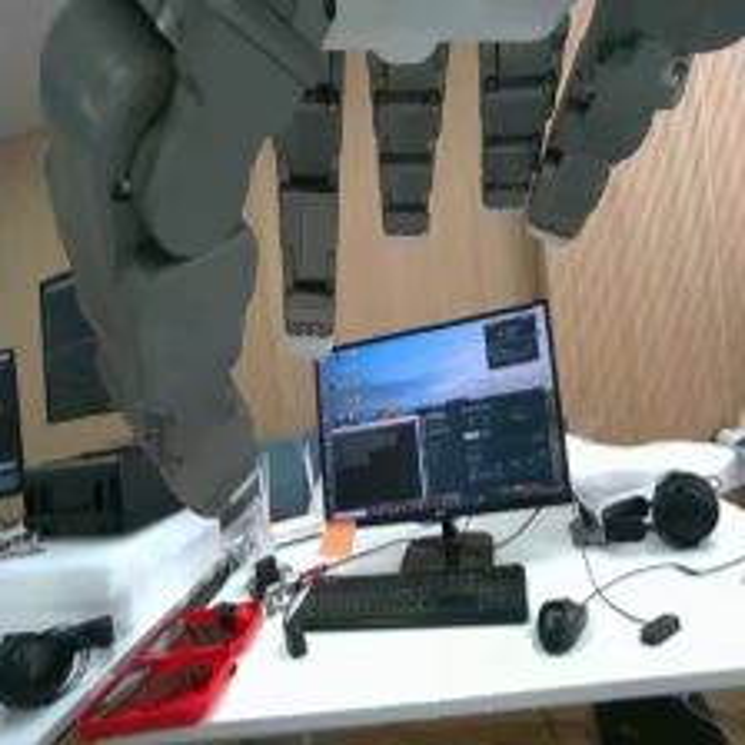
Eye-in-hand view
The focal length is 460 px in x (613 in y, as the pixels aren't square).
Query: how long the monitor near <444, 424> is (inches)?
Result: 21.2 inches or so.
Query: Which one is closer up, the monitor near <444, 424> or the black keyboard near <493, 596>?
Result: The black keyboard, by the look of it.
